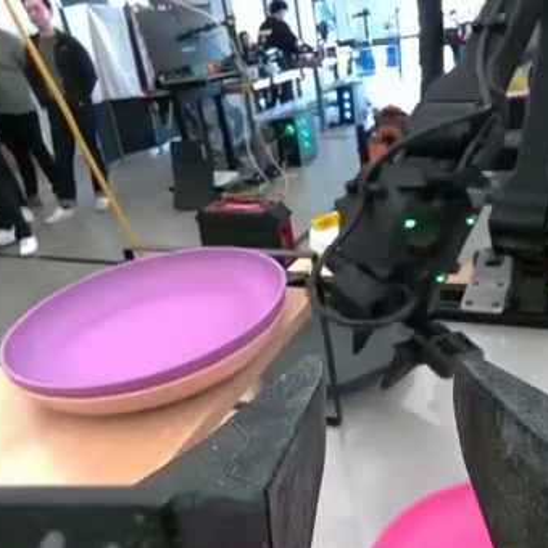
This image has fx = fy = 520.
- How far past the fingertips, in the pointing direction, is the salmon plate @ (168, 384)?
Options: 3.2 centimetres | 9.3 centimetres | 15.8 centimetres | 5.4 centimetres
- 15.8 centimetres
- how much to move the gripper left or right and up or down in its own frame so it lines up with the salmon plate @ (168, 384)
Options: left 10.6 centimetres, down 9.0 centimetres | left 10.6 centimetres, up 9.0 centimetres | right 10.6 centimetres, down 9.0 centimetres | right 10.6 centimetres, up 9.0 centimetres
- left 10.6 centimetres, down 9.0 centimetres
